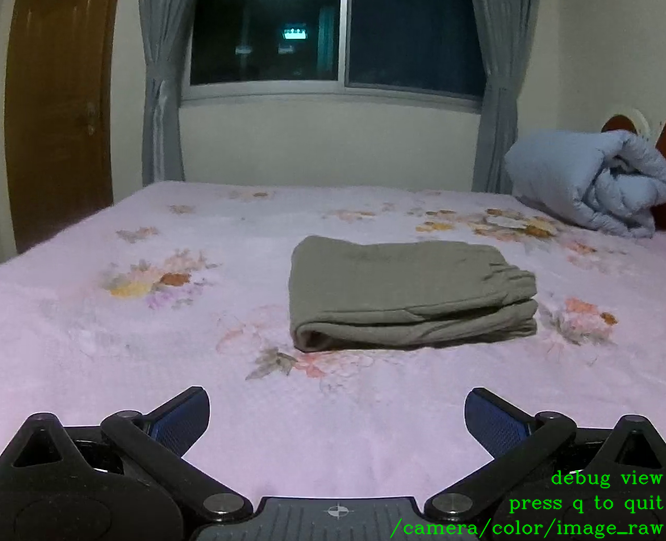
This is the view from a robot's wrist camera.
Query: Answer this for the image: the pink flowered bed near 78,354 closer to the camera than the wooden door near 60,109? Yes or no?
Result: Yes
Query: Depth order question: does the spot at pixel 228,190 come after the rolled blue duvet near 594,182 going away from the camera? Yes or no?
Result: Yes
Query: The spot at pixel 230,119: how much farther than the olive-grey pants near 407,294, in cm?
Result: ~143 centimeters
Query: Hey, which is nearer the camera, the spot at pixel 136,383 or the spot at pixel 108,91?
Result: The spot at pixel 136,383
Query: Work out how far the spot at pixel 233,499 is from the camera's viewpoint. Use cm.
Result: ~6 centimeters
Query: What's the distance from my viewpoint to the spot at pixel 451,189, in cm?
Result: ~200 centimeters
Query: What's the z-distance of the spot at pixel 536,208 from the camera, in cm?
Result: ~130 centimeters
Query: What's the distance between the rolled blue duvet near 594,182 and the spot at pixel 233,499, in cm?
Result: ~126 centimeters
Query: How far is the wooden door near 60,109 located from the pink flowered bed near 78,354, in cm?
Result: ~212 centimeters
